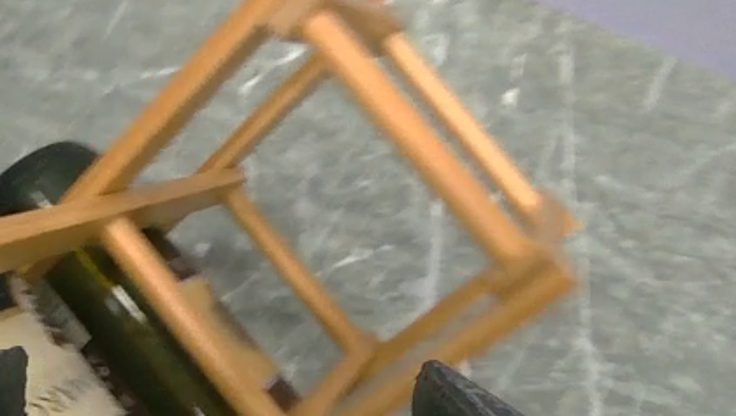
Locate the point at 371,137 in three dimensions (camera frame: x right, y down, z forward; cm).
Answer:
(0.0, -4.6, 51.5)

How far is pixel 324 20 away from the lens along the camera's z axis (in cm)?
23.9

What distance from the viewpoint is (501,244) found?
0.235 meters

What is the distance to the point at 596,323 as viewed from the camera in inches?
20.63

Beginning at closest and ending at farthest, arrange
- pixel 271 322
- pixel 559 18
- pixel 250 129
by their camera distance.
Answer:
pixel 250 129, pixel 271 322, pixel 559 18

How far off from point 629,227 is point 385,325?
0.201 m

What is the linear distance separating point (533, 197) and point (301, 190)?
0.193 meters

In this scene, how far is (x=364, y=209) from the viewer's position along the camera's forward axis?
49.4 centimetres

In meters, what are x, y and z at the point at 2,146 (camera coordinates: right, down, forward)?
(-0.215, -0.037, 0.424)

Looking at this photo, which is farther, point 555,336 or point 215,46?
point 555,336

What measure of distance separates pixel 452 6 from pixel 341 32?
35.9cm

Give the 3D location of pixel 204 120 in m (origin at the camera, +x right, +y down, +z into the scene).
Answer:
(-0.104, -0.055, 0.477)

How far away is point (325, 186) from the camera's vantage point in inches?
19.29

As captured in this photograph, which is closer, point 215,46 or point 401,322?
point 215,46

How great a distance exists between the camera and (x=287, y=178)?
482mm

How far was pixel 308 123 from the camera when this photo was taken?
50.2 cm

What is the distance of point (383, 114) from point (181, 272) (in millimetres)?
103

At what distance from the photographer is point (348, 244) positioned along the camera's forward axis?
481 mm

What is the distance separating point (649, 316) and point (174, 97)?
40.3cm

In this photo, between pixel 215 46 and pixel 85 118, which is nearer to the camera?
pixel 215 46

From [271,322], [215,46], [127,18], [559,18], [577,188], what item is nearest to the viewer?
[215,46]

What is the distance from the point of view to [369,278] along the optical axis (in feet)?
1.566

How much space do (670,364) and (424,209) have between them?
7.70 inches
